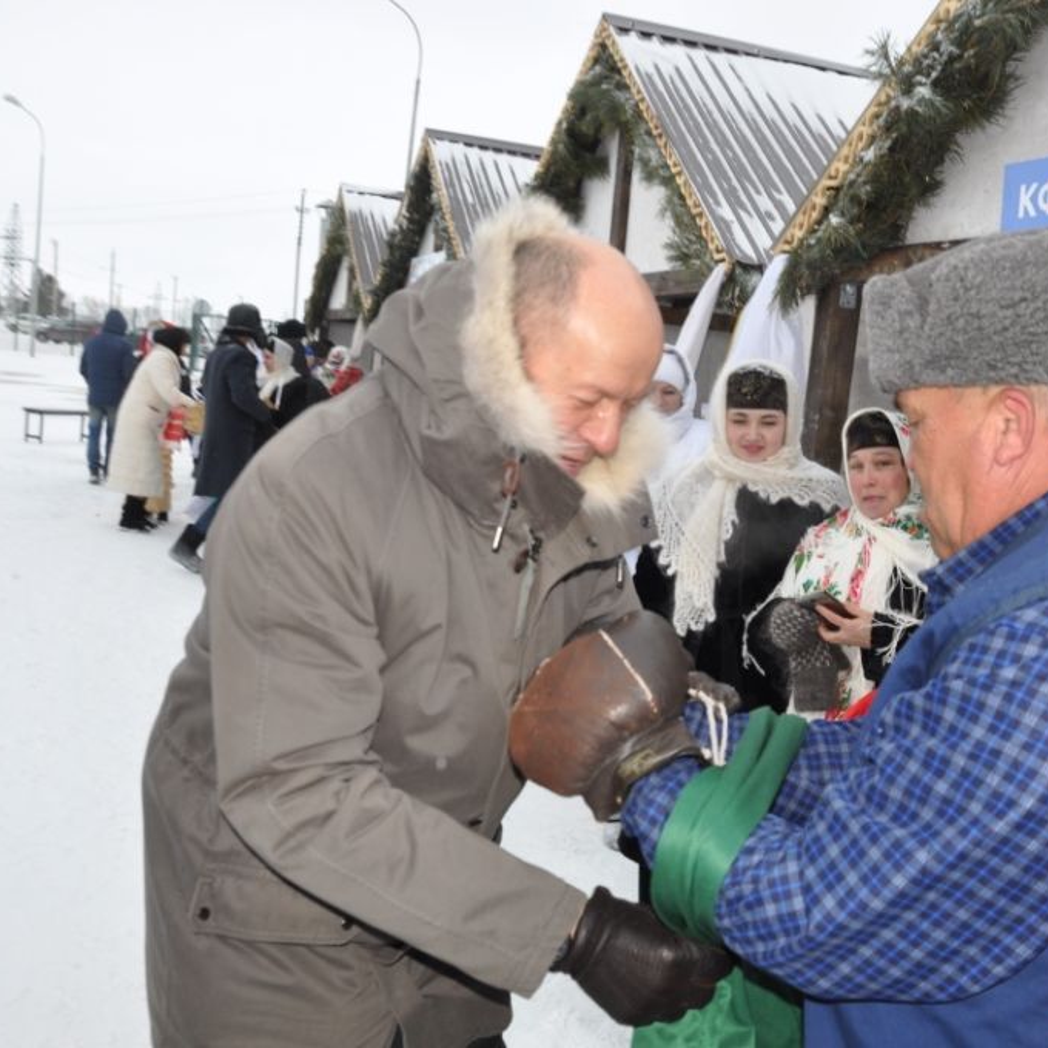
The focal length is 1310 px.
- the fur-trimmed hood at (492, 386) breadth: 0.30 meters.
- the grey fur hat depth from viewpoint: 1.23 meters.
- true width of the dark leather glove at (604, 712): 0.17 meters.
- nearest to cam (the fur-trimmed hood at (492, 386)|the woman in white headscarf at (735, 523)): The fur-trimmed hood.
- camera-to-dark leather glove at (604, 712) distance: 1.44 meters.
